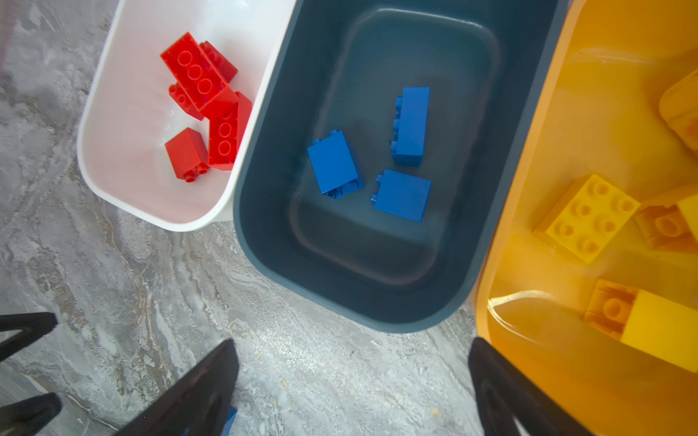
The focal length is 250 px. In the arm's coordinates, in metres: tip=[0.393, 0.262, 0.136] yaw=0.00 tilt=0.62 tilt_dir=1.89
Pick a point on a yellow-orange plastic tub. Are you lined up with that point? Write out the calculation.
Yellow-orange plastic tub: at (529, 151)
Going straight down, the gripper lands at: (369, 310)
Offset right in the image: about 0.091 m
Offset up in the image: about 0.085 m
Image right, in the arm's axes = (cos(yaw), sin(yaw)) = (cos(0.00), sin(0.00)) = (1.000, 0.000)
Image up, in the arm's axes = (-sin(yaw), cos(yaw)) = (0.000, 1.000)
Move = offset right * image right + offset up * image up = 0.091 * (1.000, 0.000) + 0.085 * (0.000, 1.000) = (0.091, 0.085) m
Goal = tip + move = (0.393, 0.262) + (0.091, 0.085) = (0.484, 0.347) m
Length of the move = sqrt(0.091^2 + 0.085^2) = 0.125 m
Lined up (within 0.02 m)? 0.125 >= 0.02, so no
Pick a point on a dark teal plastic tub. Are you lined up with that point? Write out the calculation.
Dark teal plastic tub: at (377, 264)
Going straight down, the gripper lands at: (369, 310)
Offset right in the image: about -0.001 m
Offset up in the image: about 0.022 m
Image right, in the arm's axes = (cos(yaw), sin(yaw)) = (cos(0.00), sin(0.00)) = (1.000, 0.000)
Image up, in the arm's axes = (-sin(yaw), cos(yaw)) = (0.000, 1.000)
Move = offset right * image right + offset up * image up = -0.001 * (1.000, 0.000) + 0.022 * (0.000, 1.000) = (-0.001, 0.022) m
Goal = tip + move = (0.393, 0.262) + (-0.001, 0.022) = (0.392, 0.284) m
Length of the move = sqrt((-0.001)^2 + 0.022^2) = 0.022 m
Lined up (within 0.02 m)? 0.022 >= 0.02, so no
